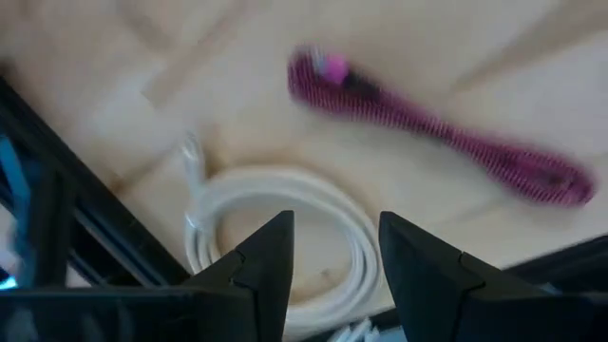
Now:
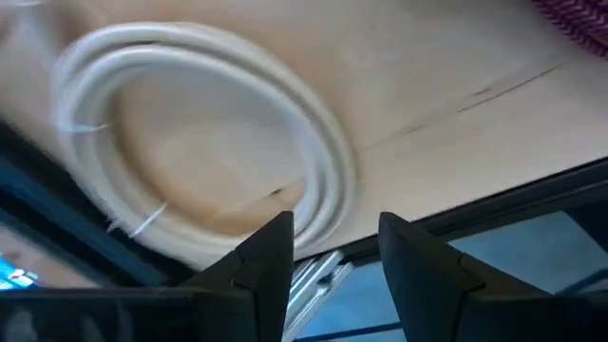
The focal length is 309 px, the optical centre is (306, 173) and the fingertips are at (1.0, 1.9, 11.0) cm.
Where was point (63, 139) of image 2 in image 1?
[187, 237]
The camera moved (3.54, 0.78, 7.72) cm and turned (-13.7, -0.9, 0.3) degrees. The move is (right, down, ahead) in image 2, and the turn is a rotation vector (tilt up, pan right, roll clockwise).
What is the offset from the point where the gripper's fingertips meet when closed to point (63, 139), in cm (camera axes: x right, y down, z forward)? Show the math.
Match in image 1: (187, 237)
Lens distortion: small
With the camera's turn undone = (187, 237) rotated by (13.7, 0.9, -0.3) degrees = (195, 163)
Disparity in x = 195 - 63 = 132 px
Pixels from centre = 195 - 306 = -111 px
Depth = (focal length × move right - pixels from centre × move ahead) / disparity = (309 × 3.54 - (-111) × 7.72) / 132 = (1093.86 - (-856.92)) / 132 = 1950.78 / 132 = 14.8 cm
Right of the camera ≈ -11.8 cm
Down from the camera ≈ -1.7 cm
Offset = (right, down, depth) - fingertips = (-11.8, -1.7, 14.8) - (1.0, 1.9, 11.0) = (-12.8, -3.6, 3.8) cm
Between the fingers? no
